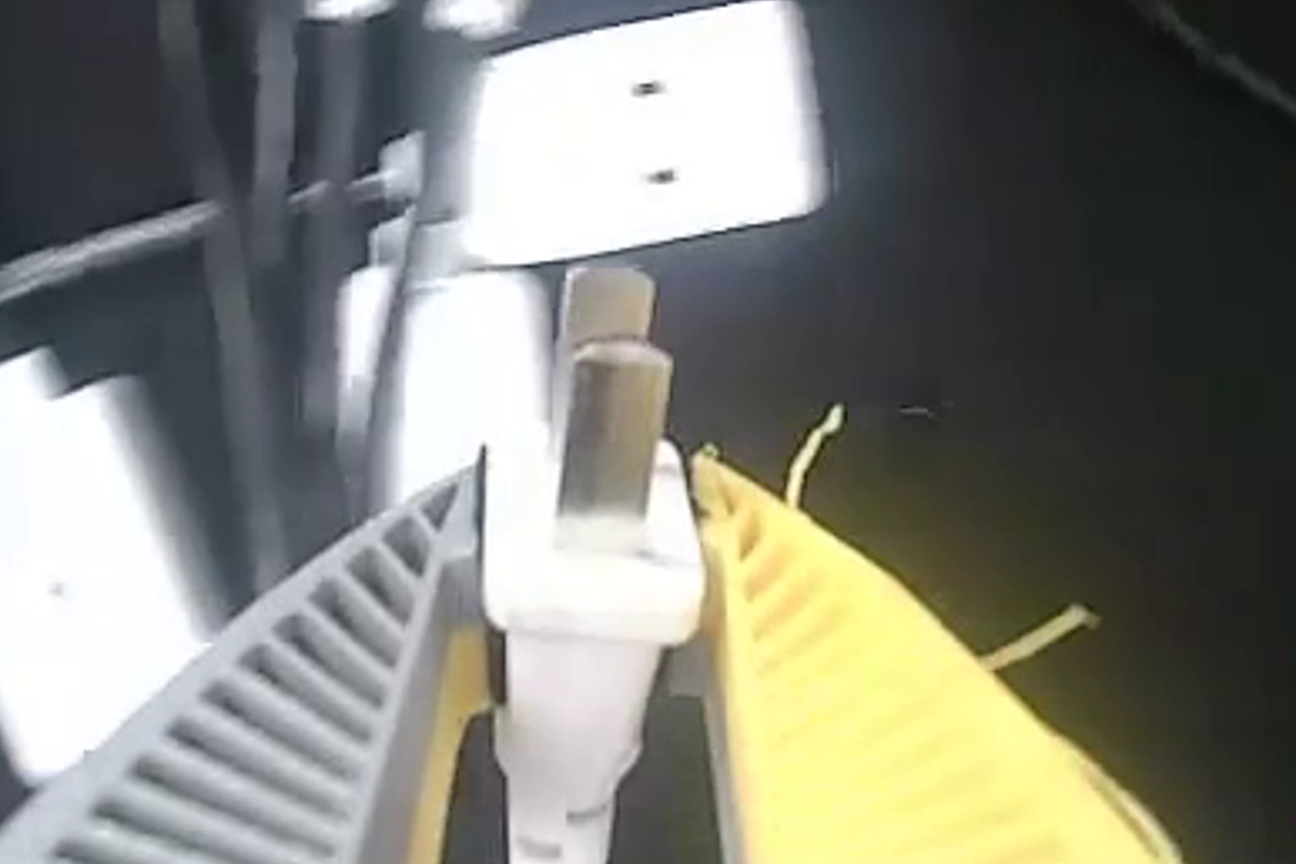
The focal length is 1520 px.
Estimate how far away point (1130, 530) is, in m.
0.239
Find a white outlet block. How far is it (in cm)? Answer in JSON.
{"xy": [641, 132], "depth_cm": 21.2}
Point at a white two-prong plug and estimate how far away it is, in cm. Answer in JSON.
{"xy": [577, 581], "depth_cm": 11.5}
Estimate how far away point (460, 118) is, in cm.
21.2
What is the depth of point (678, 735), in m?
0.241
